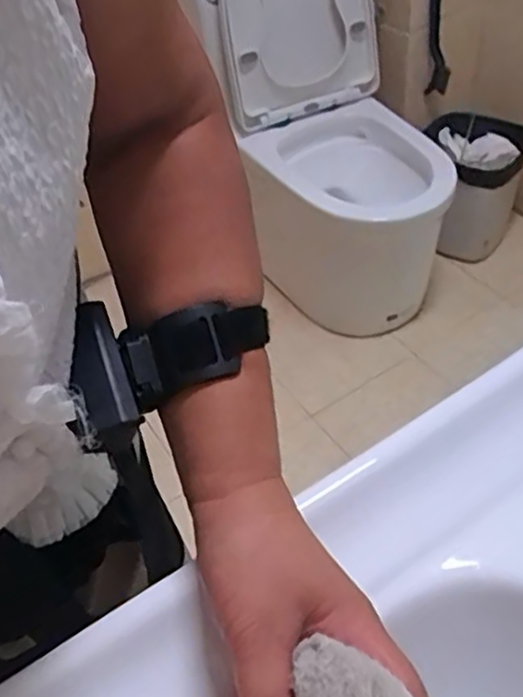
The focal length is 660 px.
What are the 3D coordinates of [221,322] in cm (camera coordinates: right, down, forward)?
(-1.9, -1.2, 31.1)

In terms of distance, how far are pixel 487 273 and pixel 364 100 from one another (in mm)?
545

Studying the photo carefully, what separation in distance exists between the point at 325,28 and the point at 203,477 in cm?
140.0

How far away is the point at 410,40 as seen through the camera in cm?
154.8

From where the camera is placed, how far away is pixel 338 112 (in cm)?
163.4

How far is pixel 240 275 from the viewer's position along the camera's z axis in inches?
12.65

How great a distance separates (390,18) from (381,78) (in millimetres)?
140

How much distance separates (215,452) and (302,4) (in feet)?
4.539

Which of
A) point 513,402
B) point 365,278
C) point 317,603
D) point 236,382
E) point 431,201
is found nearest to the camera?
point 317,603

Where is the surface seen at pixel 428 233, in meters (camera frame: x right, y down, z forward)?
(0.371, -0.257, 1.452)

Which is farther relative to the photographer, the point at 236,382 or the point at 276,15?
the point at 276,15

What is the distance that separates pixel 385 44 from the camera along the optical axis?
1.575m

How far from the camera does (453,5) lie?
5.388ft

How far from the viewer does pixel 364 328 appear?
1.574 metres

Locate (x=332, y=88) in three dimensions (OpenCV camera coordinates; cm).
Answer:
(16.6, -61.2, 153.2)

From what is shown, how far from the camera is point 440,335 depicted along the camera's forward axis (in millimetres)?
1644

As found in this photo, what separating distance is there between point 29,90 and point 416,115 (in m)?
1.692

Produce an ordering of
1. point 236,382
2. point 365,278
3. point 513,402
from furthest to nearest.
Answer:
point 365,278 → point 513,402 → point 236,382

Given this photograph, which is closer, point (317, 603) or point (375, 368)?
point (317, 603)

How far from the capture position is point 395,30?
5.108 ft

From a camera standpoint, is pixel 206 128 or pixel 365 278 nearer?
pixel 206 128

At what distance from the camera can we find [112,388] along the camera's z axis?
0.312 meters

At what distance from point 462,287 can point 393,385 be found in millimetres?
416
